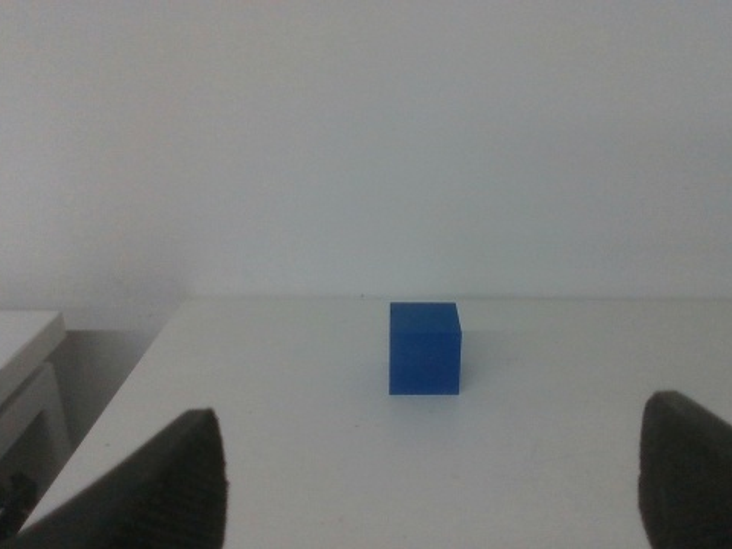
Wider than 2.4 centimeters? I mean the blue cube. Reply YES or NO. YES
What would the blue cube measure tip to tip? around 6.8 centimeters
Checking: how far is the blue cube from my camera right now? around 49.0 centimeters
